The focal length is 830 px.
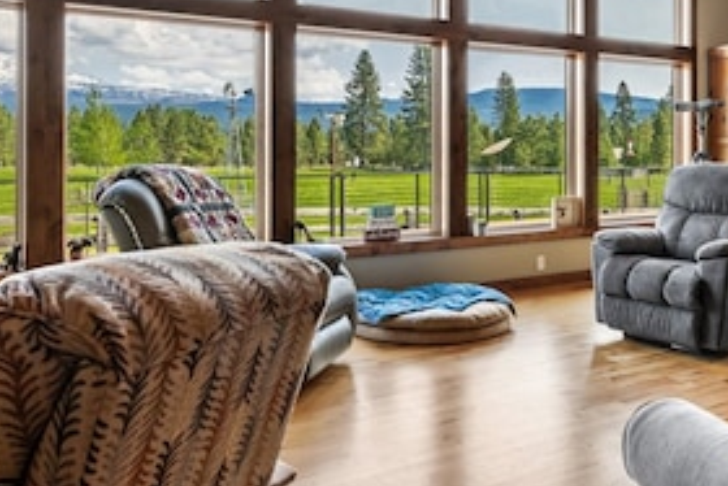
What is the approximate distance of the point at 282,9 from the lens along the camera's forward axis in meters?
5.31

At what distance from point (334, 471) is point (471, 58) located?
390 cm

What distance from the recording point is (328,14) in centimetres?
548

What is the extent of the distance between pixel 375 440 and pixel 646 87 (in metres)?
4.83

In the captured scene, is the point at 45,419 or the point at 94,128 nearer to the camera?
the point at 45,419

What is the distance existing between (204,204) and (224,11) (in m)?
1.55

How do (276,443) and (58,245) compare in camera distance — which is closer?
(276,443)

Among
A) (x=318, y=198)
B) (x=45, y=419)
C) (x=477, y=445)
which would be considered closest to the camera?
(x=45, y=419)

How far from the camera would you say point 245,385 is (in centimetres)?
110

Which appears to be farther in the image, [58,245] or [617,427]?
[58,245]

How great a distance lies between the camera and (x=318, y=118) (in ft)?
18.5

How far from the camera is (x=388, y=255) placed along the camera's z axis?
5825 mm

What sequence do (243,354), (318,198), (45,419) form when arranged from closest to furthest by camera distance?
(45,419)
(243,354)
(318,198)

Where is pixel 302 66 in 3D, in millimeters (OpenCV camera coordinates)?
(-397, -1192, 5523)

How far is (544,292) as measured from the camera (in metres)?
6.24

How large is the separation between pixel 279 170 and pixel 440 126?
1.33 m

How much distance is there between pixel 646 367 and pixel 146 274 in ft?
11.8

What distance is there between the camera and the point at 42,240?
15.7ft

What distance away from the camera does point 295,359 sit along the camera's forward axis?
47.3 inches

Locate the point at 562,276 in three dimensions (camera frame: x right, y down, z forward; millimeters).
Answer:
(1603, 262, 6562)

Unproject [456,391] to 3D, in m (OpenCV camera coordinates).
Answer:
(0.43, 0.66, 3.85)

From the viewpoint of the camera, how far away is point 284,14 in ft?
17.4

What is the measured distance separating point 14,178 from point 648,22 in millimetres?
5074
